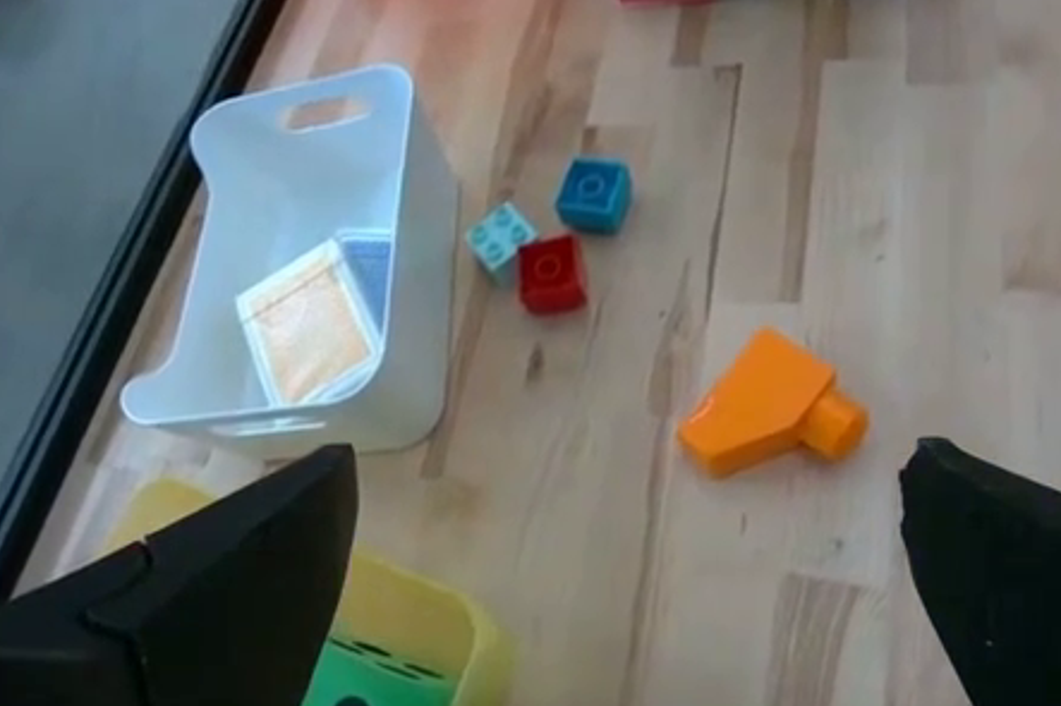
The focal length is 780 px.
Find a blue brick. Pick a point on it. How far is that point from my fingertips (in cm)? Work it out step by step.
Where the fingertips would meet: at (622, 473), depth ≈ 11.0 cm
Blue brick: at (595, 199), depth ≈ 41.2 cm
Forward = object depth − fingertip depth = 41.2 − 11.0 = 30.2 cm
Right of the fingertips ≈ 1.4 cm
Down from the fingertips ≈ -9.2 cm
Straight-line distance = √(forward² + right² + down²) = √(30.2² + 1.4² + (-9.2)²) = 31.6 cm
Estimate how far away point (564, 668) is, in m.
0.333
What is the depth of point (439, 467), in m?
0.391
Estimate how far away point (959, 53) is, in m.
0.411
